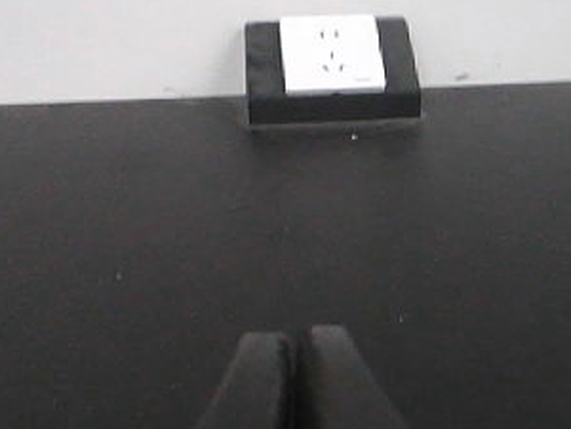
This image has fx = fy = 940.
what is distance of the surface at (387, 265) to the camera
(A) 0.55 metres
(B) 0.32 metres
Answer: A
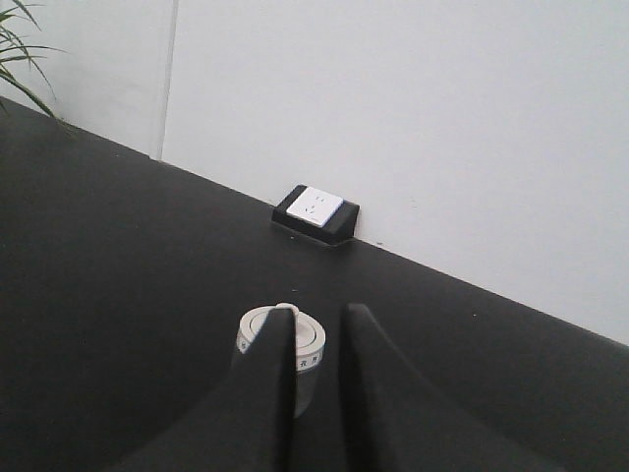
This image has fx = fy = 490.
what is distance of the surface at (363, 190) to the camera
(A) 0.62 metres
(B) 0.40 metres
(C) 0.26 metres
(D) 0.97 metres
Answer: D
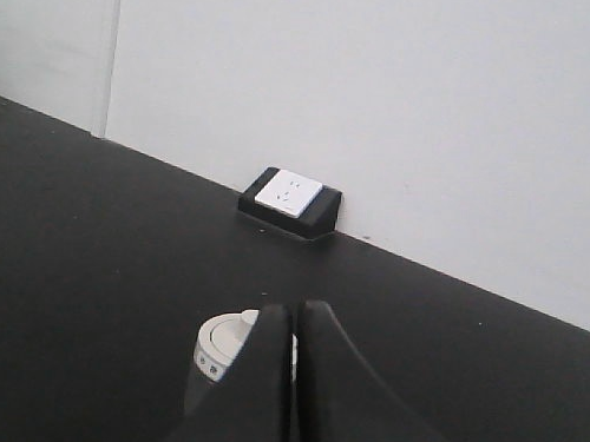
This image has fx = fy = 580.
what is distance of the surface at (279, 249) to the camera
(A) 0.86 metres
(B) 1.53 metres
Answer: A
